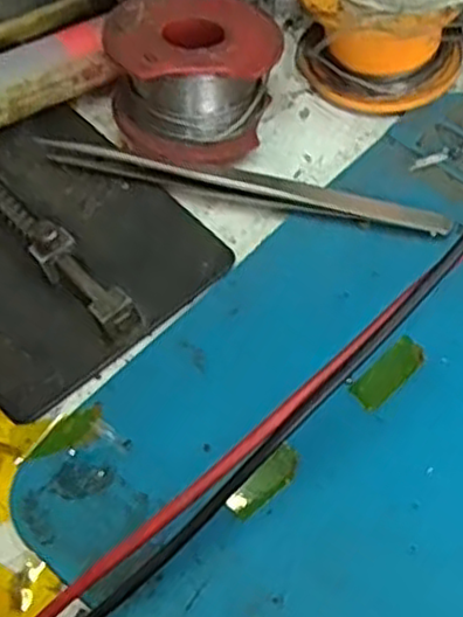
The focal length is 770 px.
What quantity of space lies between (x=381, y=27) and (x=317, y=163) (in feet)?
0.14

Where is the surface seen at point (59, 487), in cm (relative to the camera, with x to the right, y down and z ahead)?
(-4.5, 4.7, 20.4)

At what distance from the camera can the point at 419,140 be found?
0.26 meters

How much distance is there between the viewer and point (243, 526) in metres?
0.19

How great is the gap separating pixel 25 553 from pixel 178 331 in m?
0.07

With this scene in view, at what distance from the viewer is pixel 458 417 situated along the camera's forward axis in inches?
7.90

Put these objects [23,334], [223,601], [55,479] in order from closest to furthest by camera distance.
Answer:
[223,601]
[55,479]
[23,334]

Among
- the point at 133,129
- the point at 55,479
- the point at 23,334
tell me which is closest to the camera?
the point at 55,479

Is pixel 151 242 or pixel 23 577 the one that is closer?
pixel 23 577

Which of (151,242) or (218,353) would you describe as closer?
(218,353)

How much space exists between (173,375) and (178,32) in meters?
0.10

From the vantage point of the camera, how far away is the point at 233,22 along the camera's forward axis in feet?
0.84

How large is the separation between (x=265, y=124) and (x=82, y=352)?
9.9 cm

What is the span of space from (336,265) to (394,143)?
0.166ft

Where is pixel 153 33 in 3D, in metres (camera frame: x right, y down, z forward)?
(-0.022, -0.079, 0.251)

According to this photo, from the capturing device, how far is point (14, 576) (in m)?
0.20

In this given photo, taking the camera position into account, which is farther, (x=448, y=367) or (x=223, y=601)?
(x=448, y=367)

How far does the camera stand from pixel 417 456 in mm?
196

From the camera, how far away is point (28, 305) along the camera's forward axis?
0.778 ft

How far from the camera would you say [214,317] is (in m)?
0.23

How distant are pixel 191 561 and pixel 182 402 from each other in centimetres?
4.5

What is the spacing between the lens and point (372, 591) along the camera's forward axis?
179 mm

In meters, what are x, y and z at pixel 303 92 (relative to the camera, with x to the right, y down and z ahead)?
(0.025, -0.071, 0.276)
